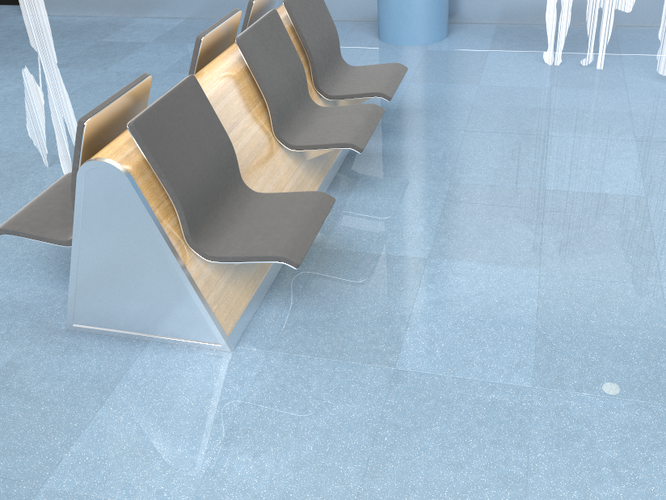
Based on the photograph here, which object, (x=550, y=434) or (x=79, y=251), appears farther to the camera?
(x=79, y=251)

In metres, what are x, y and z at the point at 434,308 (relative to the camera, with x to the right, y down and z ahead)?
(0.41, 0.24, 2.91)

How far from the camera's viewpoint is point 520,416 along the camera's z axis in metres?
2.39

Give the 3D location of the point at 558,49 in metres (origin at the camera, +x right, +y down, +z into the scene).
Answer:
(1.64, -1.46, 5.16)

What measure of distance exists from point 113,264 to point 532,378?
1.59 meters

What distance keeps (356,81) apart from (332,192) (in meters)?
0.73

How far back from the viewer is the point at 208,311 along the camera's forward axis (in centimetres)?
269

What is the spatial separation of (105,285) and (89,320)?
22 centimetres

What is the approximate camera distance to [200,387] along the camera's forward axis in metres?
2.63

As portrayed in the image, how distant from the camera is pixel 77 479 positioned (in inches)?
90.9

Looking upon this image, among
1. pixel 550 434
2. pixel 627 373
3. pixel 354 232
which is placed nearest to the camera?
pixel 550 434

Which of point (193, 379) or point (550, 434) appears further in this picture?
point (193, 379)

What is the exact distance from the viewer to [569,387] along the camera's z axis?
249 centimetres

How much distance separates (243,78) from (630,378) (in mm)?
2058

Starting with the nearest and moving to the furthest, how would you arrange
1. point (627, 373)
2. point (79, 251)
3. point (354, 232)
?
point (627, 373)
point (79, 251)
point (354, 232)

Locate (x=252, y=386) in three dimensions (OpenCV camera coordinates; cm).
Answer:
(-29, 49, 261)

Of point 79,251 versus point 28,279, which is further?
point 28,279

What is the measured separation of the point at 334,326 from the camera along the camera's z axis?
2.86m

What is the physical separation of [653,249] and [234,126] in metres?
1.93

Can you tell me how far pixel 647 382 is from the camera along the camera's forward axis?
2483 mm

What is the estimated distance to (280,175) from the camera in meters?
3.41

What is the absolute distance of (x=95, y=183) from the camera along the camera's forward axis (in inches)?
98.6

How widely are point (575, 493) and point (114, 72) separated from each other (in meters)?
4.84
